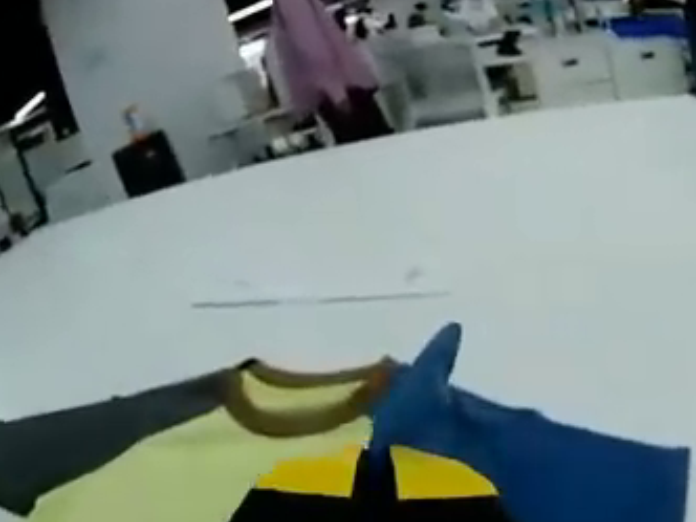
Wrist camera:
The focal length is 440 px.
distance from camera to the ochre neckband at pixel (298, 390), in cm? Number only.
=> 30.5
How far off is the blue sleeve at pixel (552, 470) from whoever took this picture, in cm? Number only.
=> 18.4
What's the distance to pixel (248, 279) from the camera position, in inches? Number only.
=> 19.9
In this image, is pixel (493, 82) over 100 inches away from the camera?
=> no
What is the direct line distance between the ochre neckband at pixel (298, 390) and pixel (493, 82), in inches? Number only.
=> 83.1
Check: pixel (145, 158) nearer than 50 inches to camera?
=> no
